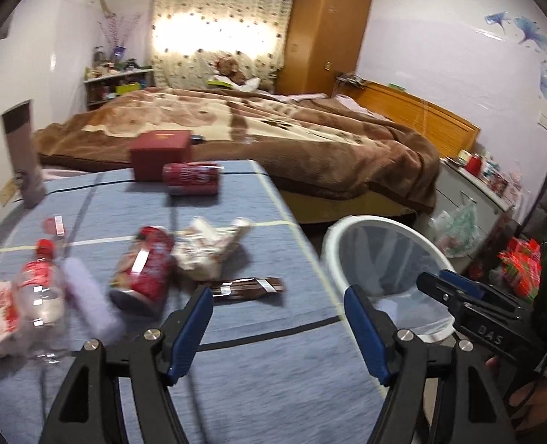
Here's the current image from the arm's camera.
**Question:** Depth-wise, point <434, 105> or the crumpled white wrapper at <210, 244>: which comes first? Reply in plain English.
**Answer:** I'd say the crumpled white wrapper at <210, 244>.

**Question:** What is the depth value of the brown-blanketed bed at <281, 129>? I need it in centimetres. Reply in plain English.
**Answer:** Approximately 86.7cm.

**Question:** Is the camera closer to the blue cloth-covered table at <244, 349> than to point <99, 106>?
**Answer:** Yes

**Question:** What depth does the camera see point <278, 295> at? I need it in centimetres. Reply in plain English.
**Answer:** I'd estimate 22.5cm.

